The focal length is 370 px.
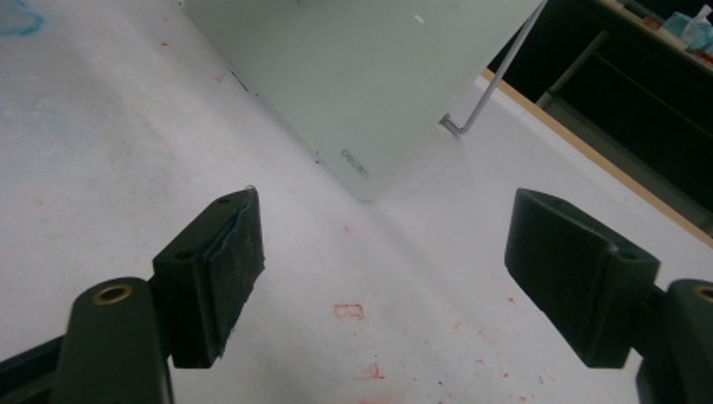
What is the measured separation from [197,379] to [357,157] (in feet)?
0.439

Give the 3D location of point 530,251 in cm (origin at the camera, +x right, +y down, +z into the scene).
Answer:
(4.5, 1.3, 9.4)

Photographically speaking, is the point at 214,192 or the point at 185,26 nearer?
the point at 214,192

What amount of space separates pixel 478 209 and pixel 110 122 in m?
0.223

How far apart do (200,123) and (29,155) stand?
0.076 m

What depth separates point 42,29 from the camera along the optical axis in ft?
0.669

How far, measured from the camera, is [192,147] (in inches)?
7.50

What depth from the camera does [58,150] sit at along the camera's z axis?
16.0cm

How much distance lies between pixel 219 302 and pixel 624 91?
1.701m

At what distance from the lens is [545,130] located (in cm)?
39.1

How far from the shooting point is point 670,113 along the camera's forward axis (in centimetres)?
130.1

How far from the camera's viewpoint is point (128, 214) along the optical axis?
153mm

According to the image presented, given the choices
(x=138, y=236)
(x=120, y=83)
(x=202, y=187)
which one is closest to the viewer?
(x=138, y=236)

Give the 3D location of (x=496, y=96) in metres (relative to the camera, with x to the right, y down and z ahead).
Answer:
(0.155, -0.115, 0.401)

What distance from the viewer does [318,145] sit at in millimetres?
223

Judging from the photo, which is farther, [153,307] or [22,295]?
[22,295]

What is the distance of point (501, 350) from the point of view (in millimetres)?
183
